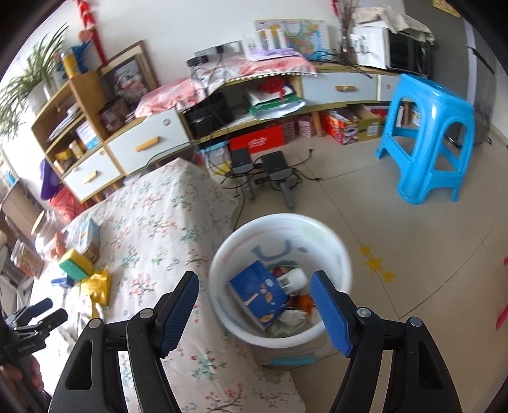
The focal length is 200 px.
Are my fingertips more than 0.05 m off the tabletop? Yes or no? Yes
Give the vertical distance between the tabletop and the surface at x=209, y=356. It's 0.000 m up.
